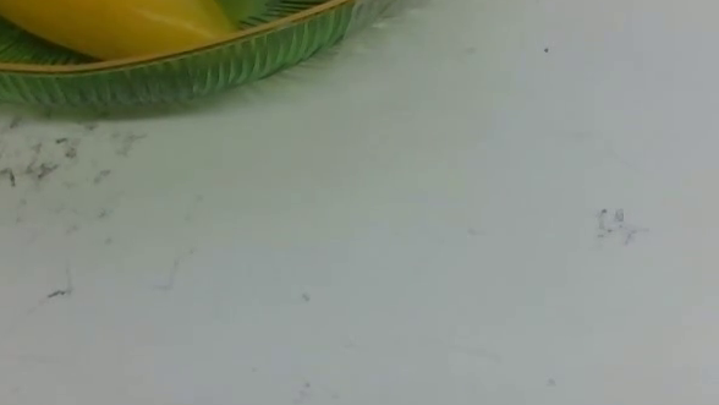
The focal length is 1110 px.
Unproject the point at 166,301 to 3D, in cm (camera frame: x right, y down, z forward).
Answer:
(-5.5, 2.8, 31.8)

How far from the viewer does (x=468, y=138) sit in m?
0.355

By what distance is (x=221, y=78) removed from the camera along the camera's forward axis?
14.56 inches

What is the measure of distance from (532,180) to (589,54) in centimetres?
6.8

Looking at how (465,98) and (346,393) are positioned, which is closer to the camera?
(346,393)

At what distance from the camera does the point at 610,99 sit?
360 mm

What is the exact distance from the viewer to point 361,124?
369mm

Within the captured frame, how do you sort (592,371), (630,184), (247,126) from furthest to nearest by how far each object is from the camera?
(247,126)
(630,184)
(592,371)

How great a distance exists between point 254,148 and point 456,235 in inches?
3.25

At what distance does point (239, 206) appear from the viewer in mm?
345

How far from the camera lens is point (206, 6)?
386 millimetres

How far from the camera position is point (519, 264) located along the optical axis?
0.309 metres

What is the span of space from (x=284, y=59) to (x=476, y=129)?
0.224ft

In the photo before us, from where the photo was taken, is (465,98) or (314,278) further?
(465,98)

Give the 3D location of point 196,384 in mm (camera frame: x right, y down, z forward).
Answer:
(-43, 48, 292)

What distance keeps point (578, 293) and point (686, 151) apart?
0.068m

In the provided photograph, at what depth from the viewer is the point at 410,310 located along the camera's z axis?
301 mm

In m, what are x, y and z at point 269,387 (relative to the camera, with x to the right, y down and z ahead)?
(-0.023, 0.048, 0.288)

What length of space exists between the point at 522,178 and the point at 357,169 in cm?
5.2

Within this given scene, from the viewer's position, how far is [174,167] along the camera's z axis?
36.6cm

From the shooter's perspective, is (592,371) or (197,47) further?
(197,47)

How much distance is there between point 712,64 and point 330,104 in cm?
12.7

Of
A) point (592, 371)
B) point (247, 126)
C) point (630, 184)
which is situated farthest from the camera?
point (247, 126)
